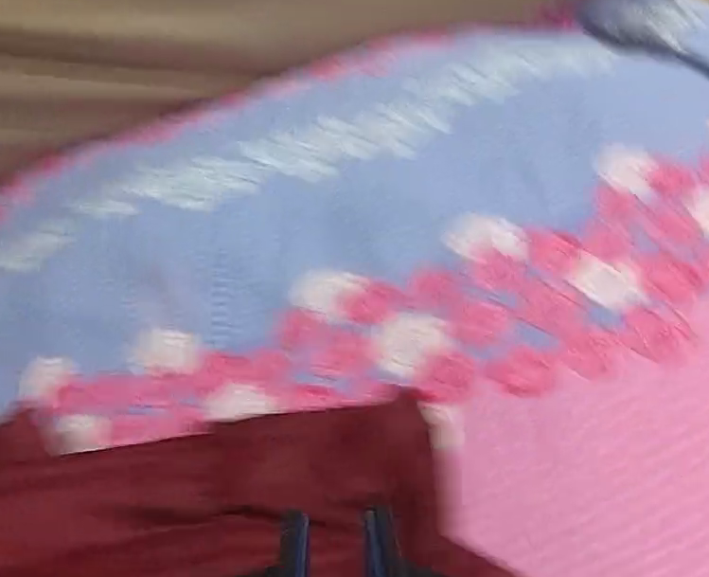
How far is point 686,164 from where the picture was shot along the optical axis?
1.031 feet

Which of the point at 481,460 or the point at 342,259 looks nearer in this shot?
the point at 481,460

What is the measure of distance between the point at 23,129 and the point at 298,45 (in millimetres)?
262

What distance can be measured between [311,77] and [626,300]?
1.123 ft

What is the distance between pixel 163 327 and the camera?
1.100 ft

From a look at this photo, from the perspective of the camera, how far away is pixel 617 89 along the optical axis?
14.53 inches

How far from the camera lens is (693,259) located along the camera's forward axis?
0.272m

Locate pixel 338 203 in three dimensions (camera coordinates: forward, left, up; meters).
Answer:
(0.372, 0.010, 0.054)

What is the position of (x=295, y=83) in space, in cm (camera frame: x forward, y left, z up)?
(49.3, 4.9, 18.1)

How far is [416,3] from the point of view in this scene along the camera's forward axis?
48.1cm

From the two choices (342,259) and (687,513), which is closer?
(687,513)

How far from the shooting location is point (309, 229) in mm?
360

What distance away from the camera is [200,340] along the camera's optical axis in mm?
323

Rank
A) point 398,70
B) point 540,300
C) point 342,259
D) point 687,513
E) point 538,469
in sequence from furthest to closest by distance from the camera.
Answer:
point 398,70
point 342,259
point 540,300
point 538,469
point 687,513

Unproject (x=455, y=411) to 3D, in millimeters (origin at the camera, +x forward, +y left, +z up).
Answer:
(248, -44, -52)

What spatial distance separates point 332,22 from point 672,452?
0.431 metres

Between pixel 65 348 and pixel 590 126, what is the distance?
367mm

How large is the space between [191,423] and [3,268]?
24.9cm

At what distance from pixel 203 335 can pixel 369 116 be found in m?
0.213

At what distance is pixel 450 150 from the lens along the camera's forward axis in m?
0.380

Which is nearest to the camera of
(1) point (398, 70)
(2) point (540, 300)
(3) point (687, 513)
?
(3) point (687, 513)

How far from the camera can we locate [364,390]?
0.273m

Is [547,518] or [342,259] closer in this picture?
[547,518]
